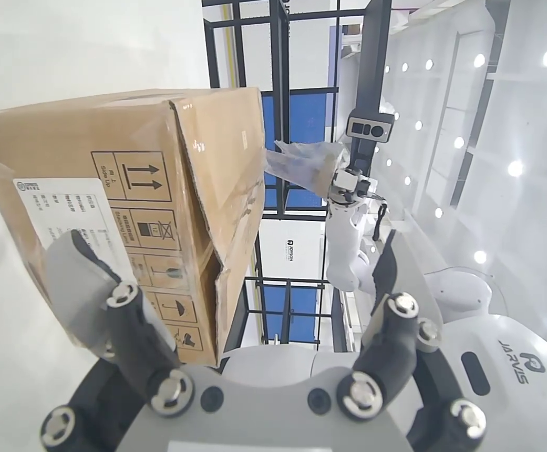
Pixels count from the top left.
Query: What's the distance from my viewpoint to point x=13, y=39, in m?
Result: ~0.173 meters
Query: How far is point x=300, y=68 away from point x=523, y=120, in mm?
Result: ~3800 millimeters
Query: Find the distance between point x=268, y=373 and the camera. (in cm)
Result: ~50.3 centimeters
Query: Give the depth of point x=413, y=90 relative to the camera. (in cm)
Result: ~559.6 centimeters
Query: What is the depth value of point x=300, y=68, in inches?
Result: ~103.9 inches
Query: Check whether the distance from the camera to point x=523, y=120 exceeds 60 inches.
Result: yes
